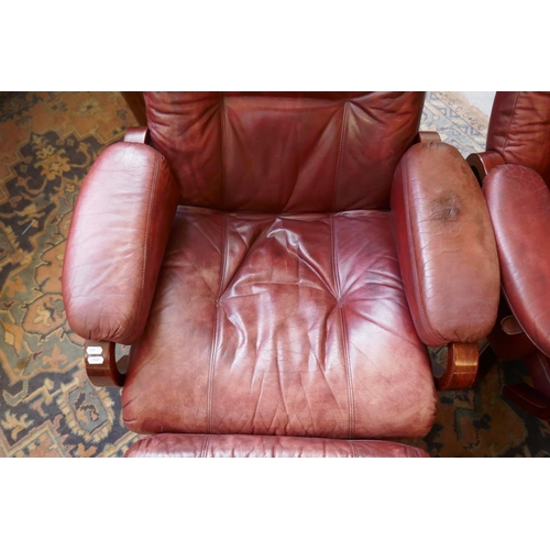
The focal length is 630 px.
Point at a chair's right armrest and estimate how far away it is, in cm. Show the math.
Pixel: (117, 243)
Edge pixels: (97, 340), (139, 144)
Apparent size = √((139 - 97)² + (340 - 144)²) = 200 px
Physical size ≈ 34.5 cm
Depth = focal length · physical size / apparent size = 630 · 34.5 / 200 = 108.7 cm
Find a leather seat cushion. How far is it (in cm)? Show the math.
Pixel: (281, 330)
Edge pixels: (146, 328), (417, 337)
Apparent size = √((417 - 146)² + (337 - 328)²) = 271 px
Physical size ≈ 49.7 cm
Depth = focal length · physical size / apparent size = 630 · 49.7 / 271 = 115.5 cm
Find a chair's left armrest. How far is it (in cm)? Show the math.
Pixel: (444, 245)
Edge pixels: (427, 144), (462, 342)
Apparent size = √((462 - 427)² + (342 - 144)²) = 201 px
Physical size ≈ 35.0 cm
Depth = focal length · physical size / apparent size = 630 · 35.0 / 201 = 109.7 cm
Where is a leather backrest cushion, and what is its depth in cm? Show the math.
Pixel: (284, 146)
Edge pixels: (152, 144), (407, 146)
Apparent size = √((407 - 152)² + (146 - 144)²) = 255 px
Physical size ≈ 49.3 cm
Depth = focal length · physical size / apparent size = 630 · 49.3 / 255 = 121.8 cm
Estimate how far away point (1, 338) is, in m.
1.509
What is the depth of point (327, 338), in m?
1.162
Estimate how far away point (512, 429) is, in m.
1.430
